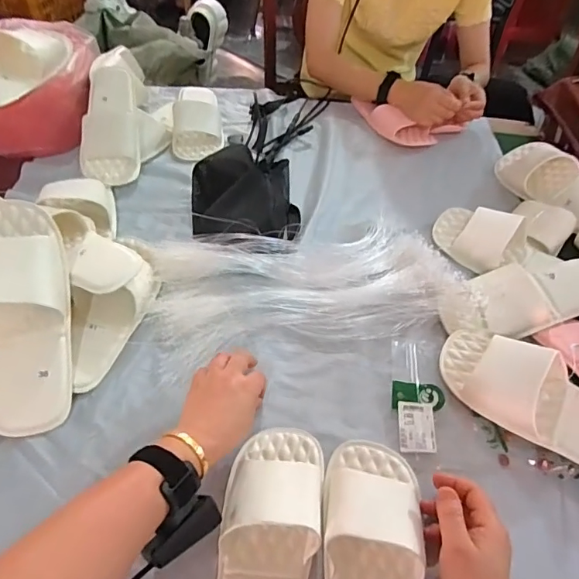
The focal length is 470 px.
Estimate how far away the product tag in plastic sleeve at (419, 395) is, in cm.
57.2
